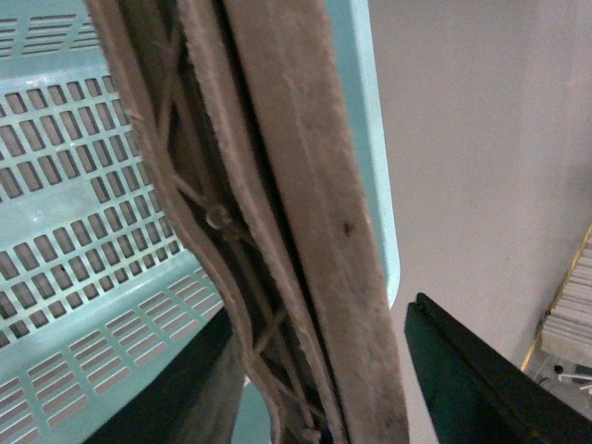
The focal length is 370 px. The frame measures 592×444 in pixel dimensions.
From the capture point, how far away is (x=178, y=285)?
35.5 centimetres

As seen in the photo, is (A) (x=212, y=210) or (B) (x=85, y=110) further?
(B) (x=85, y=110)

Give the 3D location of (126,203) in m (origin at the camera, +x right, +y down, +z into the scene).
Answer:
(-0.148, -0.021, 0.323)

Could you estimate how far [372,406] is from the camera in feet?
0.25

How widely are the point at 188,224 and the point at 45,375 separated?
283 millimetres

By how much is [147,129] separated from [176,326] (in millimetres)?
273

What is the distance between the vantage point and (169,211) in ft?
0.26

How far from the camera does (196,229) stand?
0.259 ft

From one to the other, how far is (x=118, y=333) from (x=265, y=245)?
0.29 m

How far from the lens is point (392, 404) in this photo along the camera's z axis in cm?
7.6

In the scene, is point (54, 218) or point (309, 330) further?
point (54, 218)

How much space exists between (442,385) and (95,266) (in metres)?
0.31

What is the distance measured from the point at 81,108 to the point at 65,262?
0.12 metres

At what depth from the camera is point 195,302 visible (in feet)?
1.11

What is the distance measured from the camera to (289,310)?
77 mm

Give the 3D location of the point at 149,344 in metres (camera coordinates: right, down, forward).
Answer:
(-0.120, 0.096, 0.301)

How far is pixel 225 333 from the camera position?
86 millimetres

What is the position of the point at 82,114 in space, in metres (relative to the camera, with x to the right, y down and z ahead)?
(-0.169, -0.090, 0.290)

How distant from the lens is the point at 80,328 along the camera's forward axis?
307 mm

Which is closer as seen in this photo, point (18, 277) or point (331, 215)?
point (331, 215)

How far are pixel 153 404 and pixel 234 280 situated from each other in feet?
0.09
